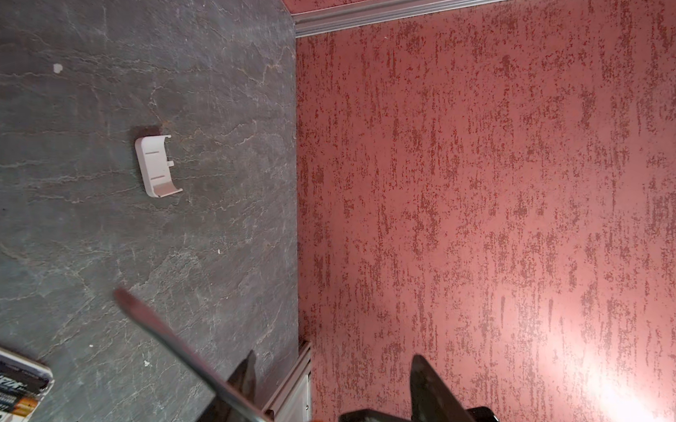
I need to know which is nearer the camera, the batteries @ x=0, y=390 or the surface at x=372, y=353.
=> batteries @ x=0, y=390
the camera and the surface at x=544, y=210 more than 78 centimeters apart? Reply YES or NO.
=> NO
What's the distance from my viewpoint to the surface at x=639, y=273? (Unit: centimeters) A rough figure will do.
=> 55
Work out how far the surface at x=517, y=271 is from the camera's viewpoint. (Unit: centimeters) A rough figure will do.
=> 60
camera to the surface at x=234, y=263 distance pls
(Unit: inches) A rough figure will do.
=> 16
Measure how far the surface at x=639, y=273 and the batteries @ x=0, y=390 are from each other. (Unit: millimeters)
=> 868
